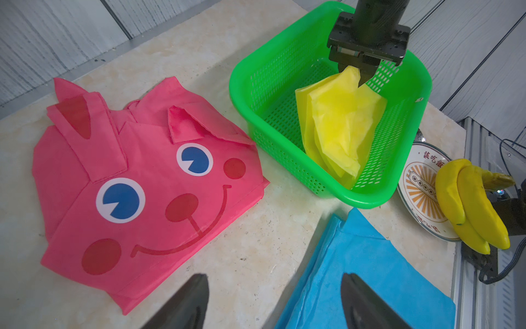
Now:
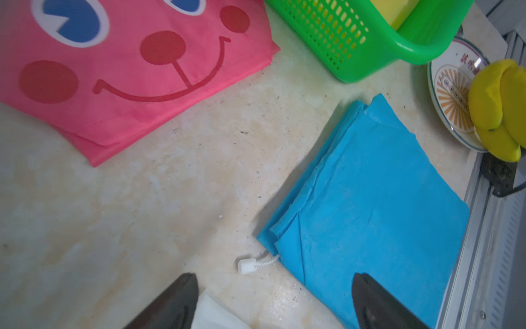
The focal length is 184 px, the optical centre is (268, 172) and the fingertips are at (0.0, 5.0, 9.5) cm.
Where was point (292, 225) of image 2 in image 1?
out of view
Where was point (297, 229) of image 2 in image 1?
out of view
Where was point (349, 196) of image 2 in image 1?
[335, 313]
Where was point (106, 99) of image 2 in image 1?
[139, 260]
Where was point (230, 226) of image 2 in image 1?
out of view
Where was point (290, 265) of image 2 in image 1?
out of view
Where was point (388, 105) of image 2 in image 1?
[362, 216]
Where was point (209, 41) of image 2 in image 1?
[215, 191]
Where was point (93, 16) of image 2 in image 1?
[135, 196]
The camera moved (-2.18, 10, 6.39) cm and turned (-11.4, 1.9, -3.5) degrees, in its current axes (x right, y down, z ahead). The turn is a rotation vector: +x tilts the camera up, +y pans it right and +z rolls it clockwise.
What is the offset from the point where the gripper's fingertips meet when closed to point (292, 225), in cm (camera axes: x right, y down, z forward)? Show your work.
Match in image 1: out of view, so can't triangulate
Estimated depth ≈ 17.7 cm
Right of the camera ≈ 2.4 cm
Down from the camera ≈ 4.8 cm
Offset = (right, down, depth) − fingertips = (2.4, 4.8, 17.7) − (0.0, 5.0, 9.5) = (2.4, -0.2, 8.2) cm
Between the fingers? no
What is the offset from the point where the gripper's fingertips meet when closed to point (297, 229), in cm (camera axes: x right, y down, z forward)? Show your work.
Match in image 1: out of view, so can't triangulate
Estimated depth ≈ 17.9 cm
Right of the camera ≈ 2.9 cm
Down from the camera ≈ 5.2 cm
Offset = (right, down, depth) − fingertips = (2.9, 5.2, 17.9) − (0.0, 5.0, 9.5) = (2.9, 0.2, 8.4) cm
Between the fingers? no
